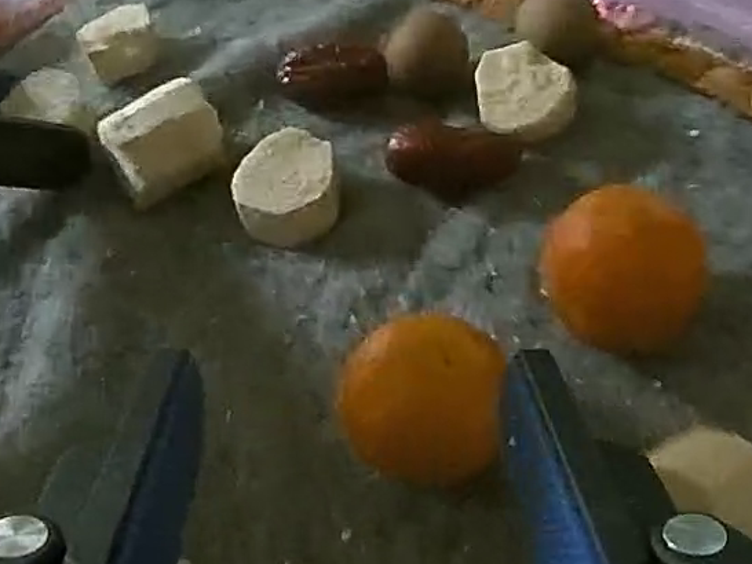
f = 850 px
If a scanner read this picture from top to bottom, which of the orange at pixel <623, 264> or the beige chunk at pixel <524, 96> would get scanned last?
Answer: the orange
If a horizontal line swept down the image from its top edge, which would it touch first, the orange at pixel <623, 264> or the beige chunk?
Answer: the beige chunk
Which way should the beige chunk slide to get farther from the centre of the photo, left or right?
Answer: right
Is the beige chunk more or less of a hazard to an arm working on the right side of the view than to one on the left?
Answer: more
